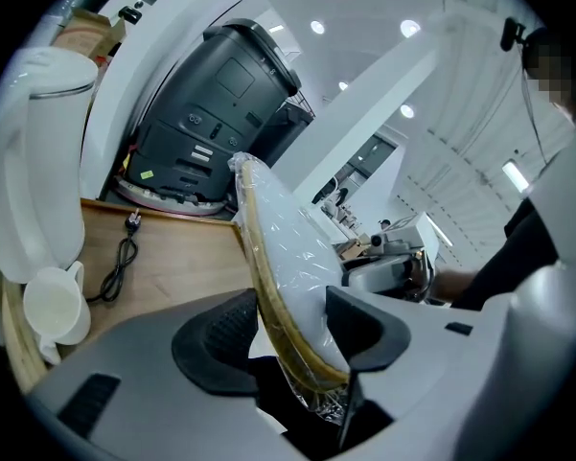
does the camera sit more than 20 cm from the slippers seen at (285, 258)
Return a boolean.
False
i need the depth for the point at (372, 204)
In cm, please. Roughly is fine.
About 507 cm
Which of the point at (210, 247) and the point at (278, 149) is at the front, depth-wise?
The point at (210, 247)
